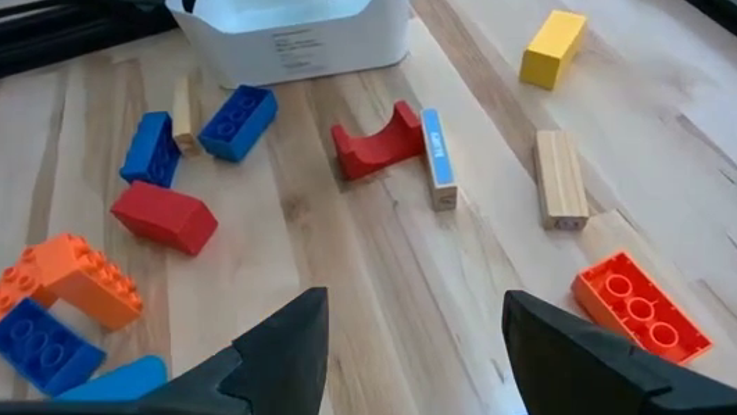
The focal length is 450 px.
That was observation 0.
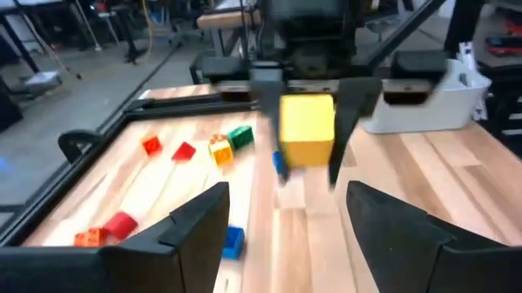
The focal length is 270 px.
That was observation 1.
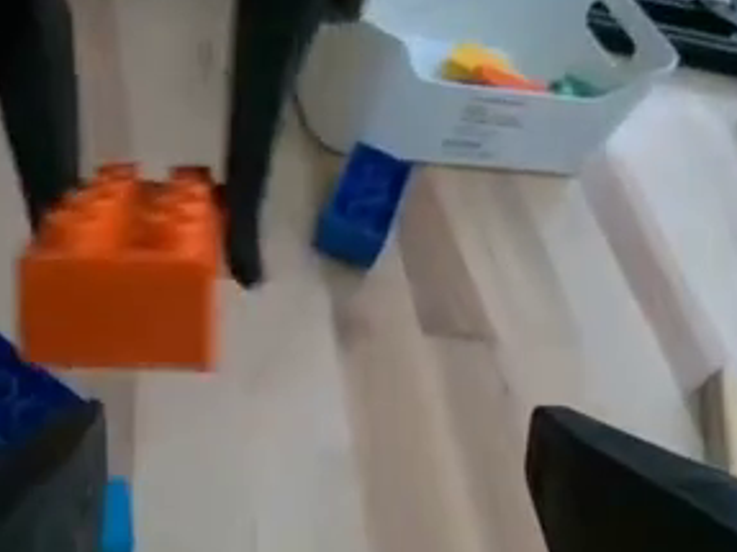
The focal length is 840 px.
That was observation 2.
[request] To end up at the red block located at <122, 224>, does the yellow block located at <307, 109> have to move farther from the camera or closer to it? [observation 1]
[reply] Farther.
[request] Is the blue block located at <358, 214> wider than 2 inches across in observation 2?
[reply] Nope.
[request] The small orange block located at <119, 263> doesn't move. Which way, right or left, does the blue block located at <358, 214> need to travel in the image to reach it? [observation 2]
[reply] Left.
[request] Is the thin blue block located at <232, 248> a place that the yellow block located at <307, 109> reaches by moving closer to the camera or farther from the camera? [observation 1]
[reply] Farther.
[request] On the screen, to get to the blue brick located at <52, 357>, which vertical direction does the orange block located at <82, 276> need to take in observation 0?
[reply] Down.
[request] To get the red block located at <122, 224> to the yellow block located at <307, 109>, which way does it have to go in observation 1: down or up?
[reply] Up.
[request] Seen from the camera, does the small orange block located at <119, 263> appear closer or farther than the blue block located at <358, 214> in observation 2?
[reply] Closer.
